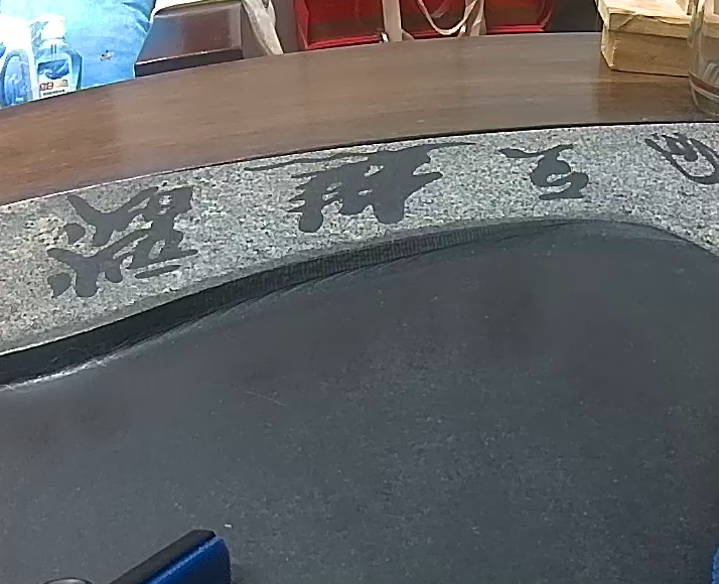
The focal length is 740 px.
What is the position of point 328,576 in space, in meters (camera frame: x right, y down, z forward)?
(-0.007, 0.058, 0.147)

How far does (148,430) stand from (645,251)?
0.539 feet

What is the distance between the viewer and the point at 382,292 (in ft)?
0.749

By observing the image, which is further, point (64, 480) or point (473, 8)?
point (473, 8)

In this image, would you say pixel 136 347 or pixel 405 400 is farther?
pixel 136 347

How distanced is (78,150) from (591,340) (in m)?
0.255

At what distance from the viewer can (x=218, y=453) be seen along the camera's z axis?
17.9cm

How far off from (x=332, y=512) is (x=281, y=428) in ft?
0.100

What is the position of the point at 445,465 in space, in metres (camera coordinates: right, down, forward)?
(0.020, 0.040, 0.169)

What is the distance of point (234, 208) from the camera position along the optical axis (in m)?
0.273

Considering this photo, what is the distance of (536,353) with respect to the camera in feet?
0.650

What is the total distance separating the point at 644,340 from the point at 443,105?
0.182 metres

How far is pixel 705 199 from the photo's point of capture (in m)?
0.262

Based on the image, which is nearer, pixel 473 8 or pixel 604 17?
pixel 604 17

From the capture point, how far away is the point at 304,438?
0.180 metres

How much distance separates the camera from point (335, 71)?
39.5 cm

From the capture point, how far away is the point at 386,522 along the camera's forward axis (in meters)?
0.157

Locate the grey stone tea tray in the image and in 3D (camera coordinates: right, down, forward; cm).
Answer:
(371, 432), at (0.3, 3.4, 18.0)
